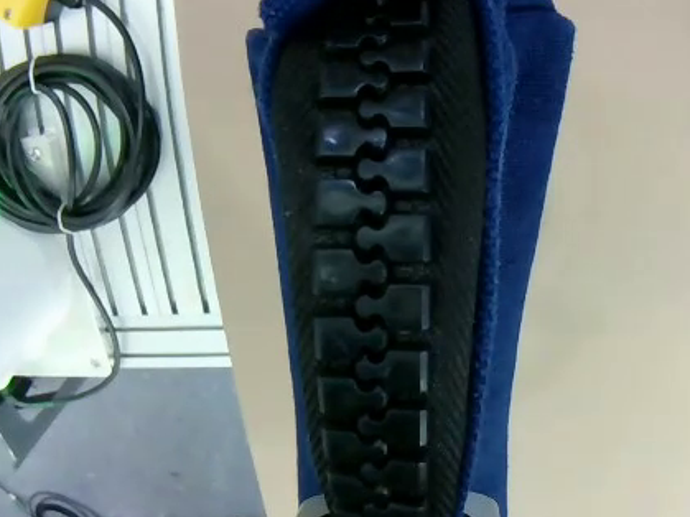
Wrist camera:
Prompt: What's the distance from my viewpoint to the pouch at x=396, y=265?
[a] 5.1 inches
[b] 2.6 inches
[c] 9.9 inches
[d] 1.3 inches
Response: b

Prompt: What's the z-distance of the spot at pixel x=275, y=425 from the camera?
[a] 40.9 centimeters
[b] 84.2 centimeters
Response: a

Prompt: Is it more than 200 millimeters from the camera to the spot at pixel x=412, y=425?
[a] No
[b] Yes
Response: a

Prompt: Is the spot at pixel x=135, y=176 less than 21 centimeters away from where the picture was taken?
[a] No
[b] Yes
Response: a

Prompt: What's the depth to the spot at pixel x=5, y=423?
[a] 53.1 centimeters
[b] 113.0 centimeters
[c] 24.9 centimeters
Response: b

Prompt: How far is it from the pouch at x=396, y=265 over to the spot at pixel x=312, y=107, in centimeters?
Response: 2.0 centimeters

